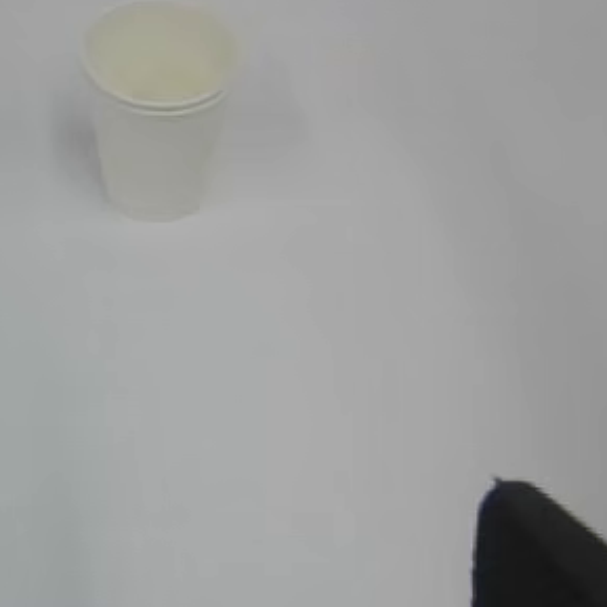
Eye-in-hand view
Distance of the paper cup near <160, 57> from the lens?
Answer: 49.7 cm.
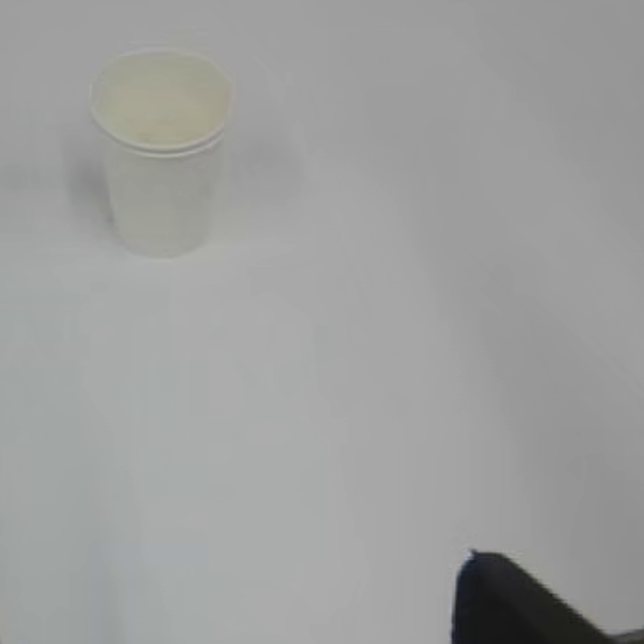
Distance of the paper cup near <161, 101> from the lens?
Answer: 48.2 cm.
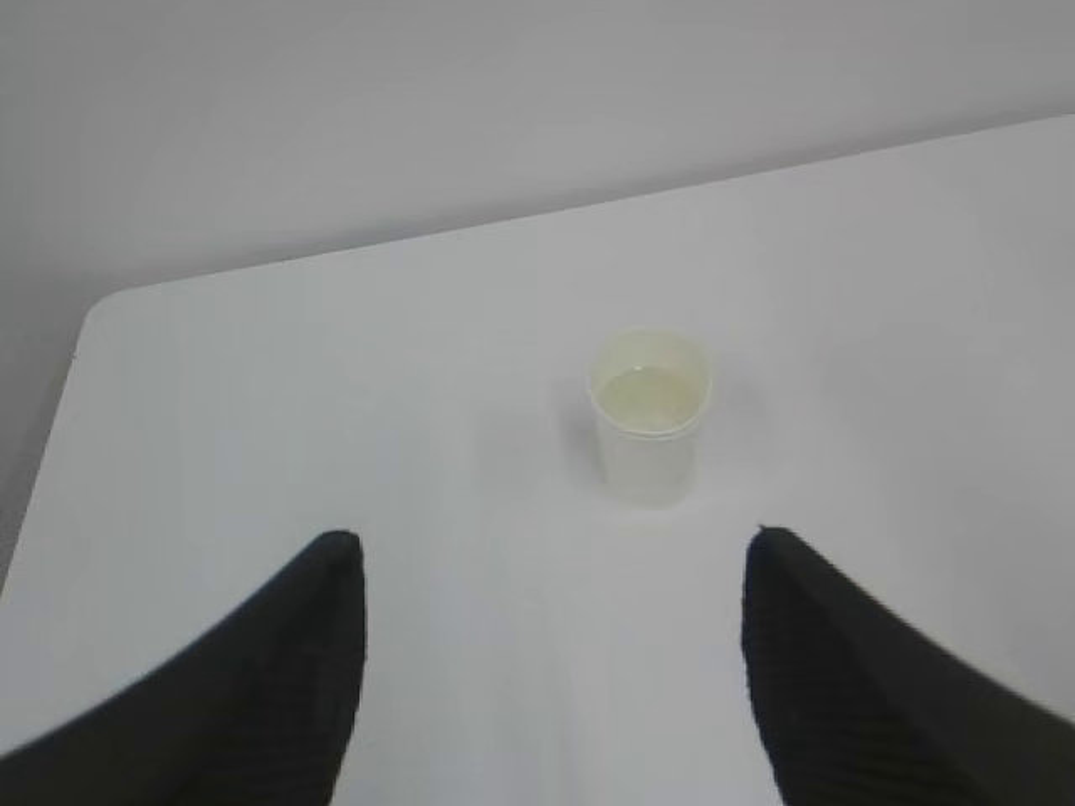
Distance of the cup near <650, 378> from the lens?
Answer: 47.2 cm.
